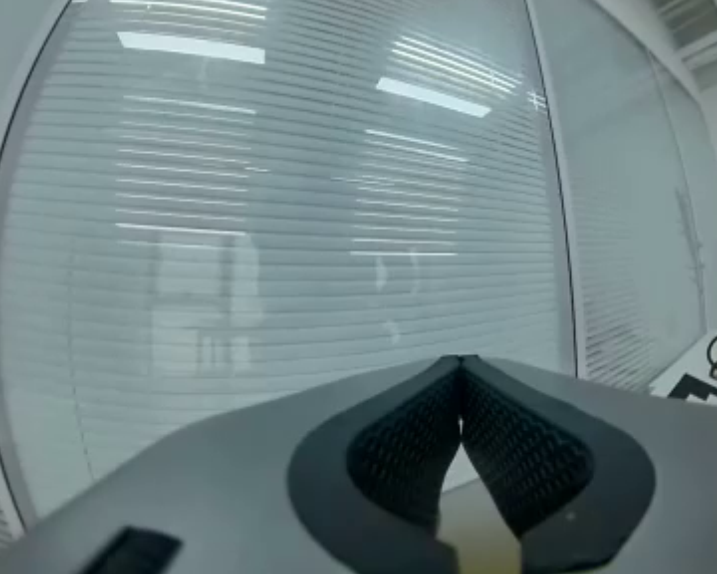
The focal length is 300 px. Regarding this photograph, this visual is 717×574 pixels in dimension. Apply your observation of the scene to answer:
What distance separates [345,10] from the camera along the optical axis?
444 millimetres

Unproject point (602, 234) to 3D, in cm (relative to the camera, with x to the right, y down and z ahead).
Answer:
(62.2, -11.0, 60.5)

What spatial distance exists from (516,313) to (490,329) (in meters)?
0.069

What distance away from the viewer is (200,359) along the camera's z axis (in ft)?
1.395

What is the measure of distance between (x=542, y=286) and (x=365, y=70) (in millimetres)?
560

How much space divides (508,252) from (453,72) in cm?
40.0

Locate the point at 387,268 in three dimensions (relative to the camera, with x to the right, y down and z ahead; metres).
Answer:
(0.044, -0.029, 0.481)

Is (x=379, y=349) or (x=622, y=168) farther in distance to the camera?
(x=622, y=168)

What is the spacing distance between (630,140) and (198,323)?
1261 millimetres

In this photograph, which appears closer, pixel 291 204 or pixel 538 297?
pixel 291 204

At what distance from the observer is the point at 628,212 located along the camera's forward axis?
2.105ft

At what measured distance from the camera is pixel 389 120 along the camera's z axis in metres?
0.474

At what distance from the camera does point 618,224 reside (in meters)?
0.627

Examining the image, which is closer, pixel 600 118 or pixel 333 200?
pixel 333 200

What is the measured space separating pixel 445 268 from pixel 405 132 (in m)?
0.252

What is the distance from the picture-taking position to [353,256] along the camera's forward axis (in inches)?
18.46

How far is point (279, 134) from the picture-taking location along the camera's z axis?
43.7 cm

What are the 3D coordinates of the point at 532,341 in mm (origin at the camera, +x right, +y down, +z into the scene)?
(341, 127, 553)

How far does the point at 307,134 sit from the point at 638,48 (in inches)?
67.09

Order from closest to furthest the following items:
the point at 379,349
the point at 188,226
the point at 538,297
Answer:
the point at 188,226 → the point at 379,349 → the point at 538,297

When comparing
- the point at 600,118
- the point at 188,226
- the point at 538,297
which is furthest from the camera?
the point at 600,118

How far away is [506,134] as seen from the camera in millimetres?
533

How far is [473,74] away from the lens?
1.674 feet
